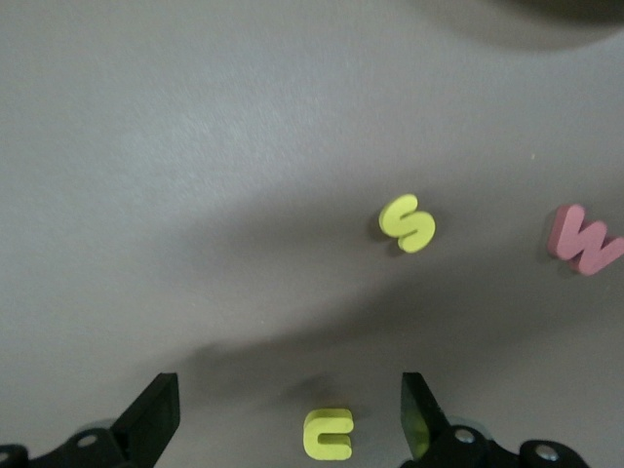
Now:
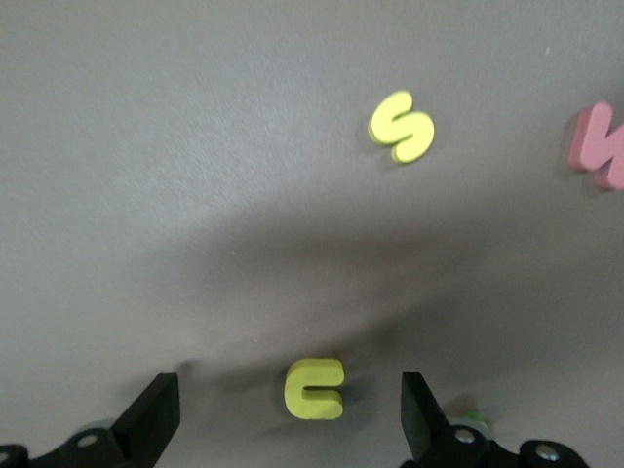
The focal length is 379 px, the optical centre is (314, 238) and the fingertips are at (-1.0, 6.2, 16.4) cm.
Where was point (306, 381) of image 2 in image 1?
[322, 429]
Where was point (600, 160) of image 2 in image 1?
[573, 252]
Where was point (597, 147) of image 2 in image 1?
[571, 241]
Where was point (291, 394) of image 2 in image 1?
[308, 439]
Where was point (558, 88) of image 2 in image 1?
[541, 188]
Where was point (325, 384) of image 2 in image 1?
[337, 432]
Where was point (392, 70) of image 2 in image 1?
[401, 173]
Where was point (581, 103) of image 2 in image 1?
[560, 201]
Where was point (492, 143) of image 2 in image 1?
[484, 234]
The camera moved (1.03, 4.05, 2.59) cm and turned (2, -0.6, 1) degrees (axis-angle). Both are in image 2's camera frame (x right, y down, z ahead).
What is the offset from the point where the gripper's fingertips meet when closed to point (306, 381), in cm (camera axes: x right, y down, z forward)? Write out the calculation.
Match in image 1: (322, 429)
Lens distortion: small
Corrected for the turn = (322, 429) rotated by (-2, 0.6, -1) degrees = (330, 446)
Disparity in y = 446 − 381 = 65 px
Pixels from centre = 446 − 238 = 208 px
Depth = (focal length × move down − pixels from centre × move ahead) / disparity = (379 × 4.05 − 208 × 2.59) / 65 = (1534.95 − 538.72) / 65 = 996.23 / 65 = 15.3 cm
Right of the camera = (x − centre x) × depth / focal length = (306 − 314) × 15.3 / 379 = -0.3 cm
Down from the camera = (y − centre y) × depth / focal length = (381 − 238) × 15.3 / 379 = 5.8 cm
Offset = (right, down, depth) − fingertips = (-0.3, 5.8, 15.3) − (-1.0, 6.2, 16.4) = (0.7, -0.4, -1.1) cm
If I closed now, would that point be between the fingertips? yes
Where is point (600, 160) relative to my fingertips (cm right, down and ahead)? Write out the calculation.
Match in image 1: (573, 252)
Lens distortion: small
Corrected for the turn = (573, 252) rotated by (-2, 0.6, -1) degrees = (580, 261)
Disparity in y = 261 − 160 = 101 px
Pixels from centre = 261 − 238 = 23 px
Depth = (focal length × move down − pixels from centre × move ahead) / disparity = (379 × 4.05 − 23 × 2.59) / 101 = (1534.95 − 59.57) / 101 = 1475.38 / 101 = 14.6 cm
Right of the camera = (x − centre x) × depth / focal length = (600 − 314) × 14.6 / 379 = 11.0 cm
Down from the camera = (y − centre y) × depth / focal length = (160 − 238) × 14.6 / 379 = -3.0 cm
Offset = (right, down, depth) − fingertips = (11.0, -3.0, 14.6) − (-1.0, 6.2, 16.4) = (12.0, -9.2, -1.8) cm
If I closed now, would that point be between the fingertips? no
